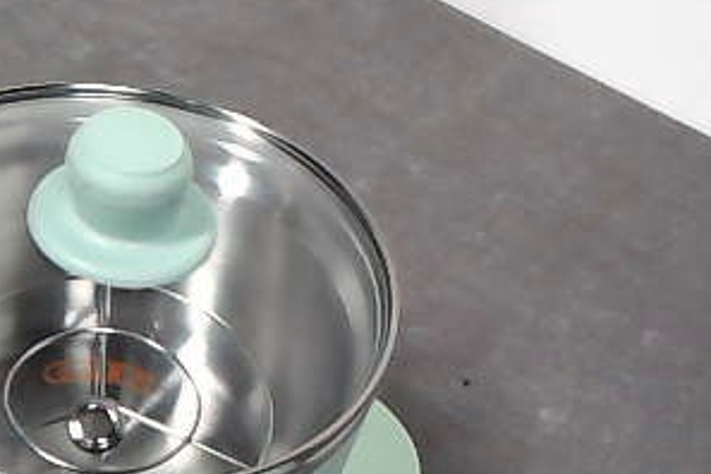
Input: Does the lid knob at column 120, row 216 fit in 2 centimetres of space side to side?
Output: No.
